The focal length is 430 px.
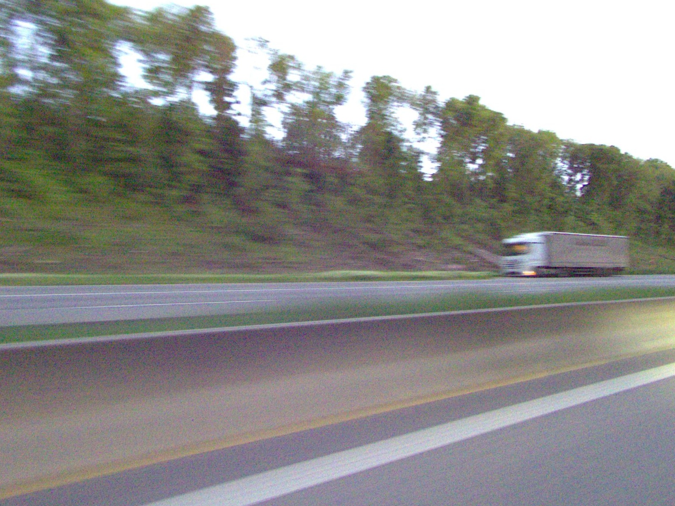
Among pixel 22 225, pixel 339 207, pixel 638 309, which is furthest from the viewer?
pixel 339 207

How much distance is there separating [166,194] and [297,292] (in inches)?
1293

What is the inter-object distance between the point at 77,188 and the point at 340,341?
47.2 m

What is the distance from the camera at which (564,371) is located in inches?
232

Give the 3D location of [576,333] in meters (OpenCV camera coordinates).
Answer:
(3.46, 1.13, 6.56)

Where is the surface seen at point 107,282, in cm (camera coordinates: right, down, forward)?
(-1060, 129, 1930)

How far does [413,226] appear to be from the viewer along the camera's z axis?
210ft

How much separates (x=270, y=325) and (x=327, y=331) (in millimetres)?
563

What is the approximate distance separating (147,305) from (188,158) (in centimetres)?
3812

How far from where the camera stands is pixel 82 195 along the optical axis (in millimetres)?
39841

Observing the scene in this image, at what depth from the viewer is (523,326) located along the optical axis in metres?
5.76

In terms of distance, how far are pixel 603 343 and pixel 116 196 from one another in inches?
1749

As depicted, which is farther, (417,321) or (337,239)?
(337,239)

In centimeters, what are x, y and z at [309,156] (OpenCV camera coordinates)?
(-37, -121, 564)

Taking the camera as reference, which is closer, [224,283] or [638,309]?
[638,309]

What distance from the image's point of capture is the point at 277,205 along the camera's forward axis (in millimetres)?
57253

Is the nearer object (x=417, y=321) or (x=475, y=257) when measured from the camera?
(x=417, y=321)

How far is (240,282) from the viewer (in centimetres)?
2283

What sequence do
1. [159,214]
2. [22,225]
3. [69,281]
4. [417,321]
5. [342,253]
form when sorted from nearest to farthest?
[417,321]
[69,281]
[22,225]
[159,214]
[342,253]

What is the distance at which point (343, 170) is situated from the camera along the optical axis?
242ft

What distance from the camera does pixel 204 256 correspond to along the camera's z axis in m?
37.9

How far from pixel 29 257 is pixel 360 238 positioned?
35.2 metres

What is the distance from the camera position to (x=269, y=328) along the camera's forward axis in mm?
3610
